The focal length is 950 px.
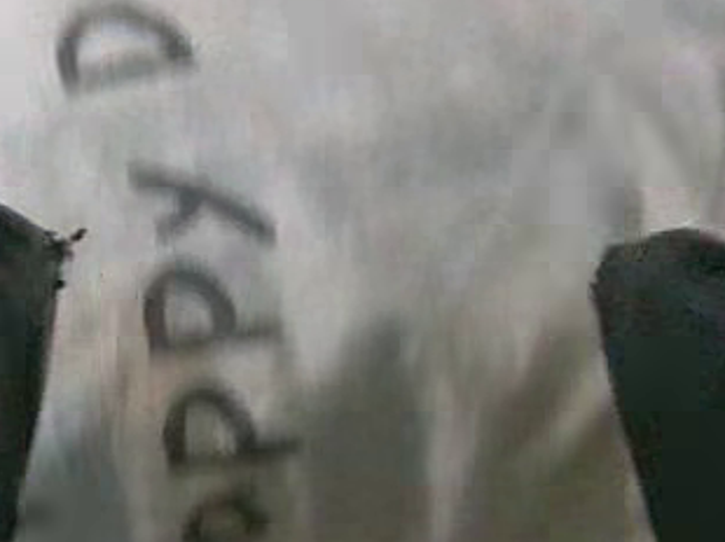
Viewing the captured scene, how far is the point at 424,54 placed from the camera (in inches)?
7.02

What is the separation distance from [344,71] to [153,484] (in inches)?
3.14

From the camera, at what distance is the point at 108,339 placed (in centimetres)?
14.8

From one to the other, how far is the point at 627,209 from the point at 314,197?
2.26 inches

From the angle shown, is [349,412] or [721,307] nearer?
[721,307]

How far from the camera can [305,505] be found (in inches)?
6.54

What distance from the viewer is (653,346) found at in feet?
0.31

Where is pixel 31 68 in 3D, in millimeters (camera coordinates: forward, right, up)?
(167, -60, 37)

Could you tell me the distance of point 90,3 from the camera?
0.18m

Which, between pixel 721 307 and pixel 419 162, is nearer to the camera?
pixel 721 307

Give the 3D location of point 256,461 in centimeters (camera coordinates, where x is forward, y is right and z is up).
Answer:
(15.8, -1.8, -3.1)

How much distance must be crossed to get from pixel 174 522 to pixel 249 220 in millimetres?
52

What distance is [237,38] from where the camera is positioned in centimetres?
17.4

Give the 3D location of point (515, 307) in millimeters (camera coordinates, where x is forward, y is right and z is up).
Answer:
(166, 26, -6)

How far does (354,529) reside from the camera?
174 millimetres

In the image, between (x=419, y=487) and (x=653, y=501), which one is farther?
(x=419, y=487)

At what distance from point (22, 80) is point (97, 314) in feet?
0.16

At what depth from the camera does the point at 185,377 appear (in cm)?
15.1

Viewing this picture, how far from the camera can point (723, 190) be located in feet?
0.59

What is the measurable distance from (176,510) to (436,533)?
0.165 feet

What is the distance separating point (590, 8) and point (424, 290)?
73 mm
